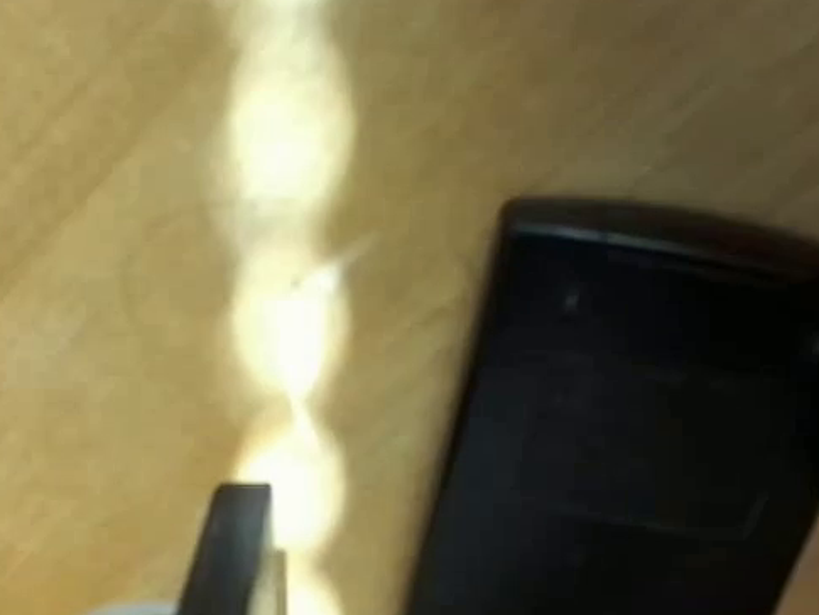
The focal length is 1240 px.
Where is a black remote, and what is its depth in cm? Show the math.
Location: (629, 499)
Edges: (442, 462), (801, 551)
Size in the image = sqrt((801 - 442)**2 + (551 - 462)**2) = 370 px
Actual size ~ 5.0 cm
Distance from the camera = focal length * actual size / size in the image = 1240 * 5.0 / 370 = 16.8 cm
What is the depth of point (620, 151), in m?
0.15
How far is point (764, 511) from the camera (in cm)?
16.6
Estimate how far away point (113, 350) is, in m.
0.17
